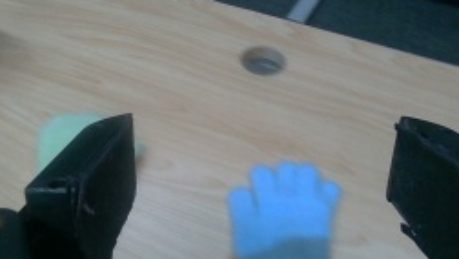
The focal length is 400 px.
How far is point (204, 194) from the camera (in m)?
0.33
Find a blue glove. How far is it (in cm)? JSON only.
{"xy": [281, 212], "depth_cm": 30.5}
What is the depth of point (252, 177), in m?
0.33
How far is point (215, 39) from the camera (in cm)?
46.2
